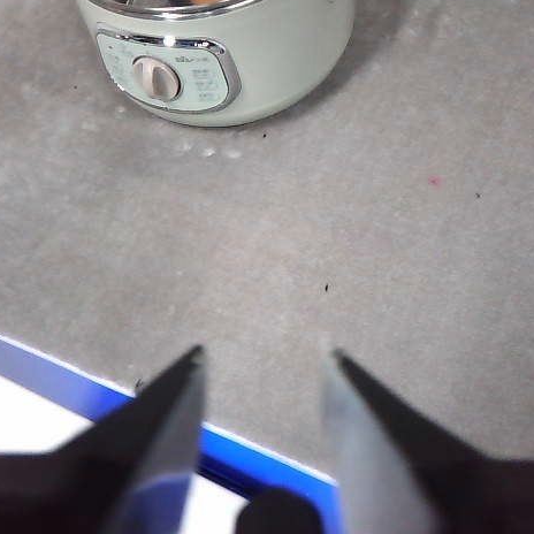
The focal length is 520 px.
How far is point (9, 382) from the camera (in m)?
0.410
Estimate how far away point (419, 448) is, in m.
0.083
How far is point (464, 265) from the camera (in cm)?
40.3
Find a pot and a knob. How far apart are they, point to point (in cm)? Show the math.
Pot: at (230, 61), depth ≈ 39.9 cm
Knob: at (155, 76), depth ≈ 40.6 cm
Offset in the image plane ≈ 6.0 cm
Depth offset = 40.6 - 39.9 = 0.7 cm
Total distance = √(offset in the image plane² + depth offset²) = √(6.0² + 0.7²) = 6.0 cm
